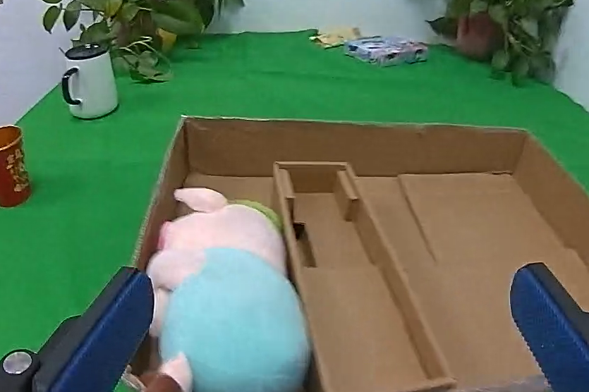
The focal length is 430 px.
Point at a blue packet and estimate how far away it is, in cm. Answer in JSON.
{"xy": [386, 49], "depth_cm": 104.3}
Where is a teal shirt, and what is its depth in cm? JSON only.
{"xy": [224, 288], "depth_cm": 24.7}
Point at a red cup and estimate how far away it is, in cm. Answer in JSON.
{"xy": [3, 166], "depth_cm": 41.6}
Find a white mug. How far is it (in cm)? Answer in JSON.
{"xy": [88, 92], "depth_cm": 65.1}
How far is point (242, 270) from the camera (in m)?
0.26
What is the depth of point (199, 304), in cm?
23.8
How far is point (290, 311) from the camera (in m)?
0.26
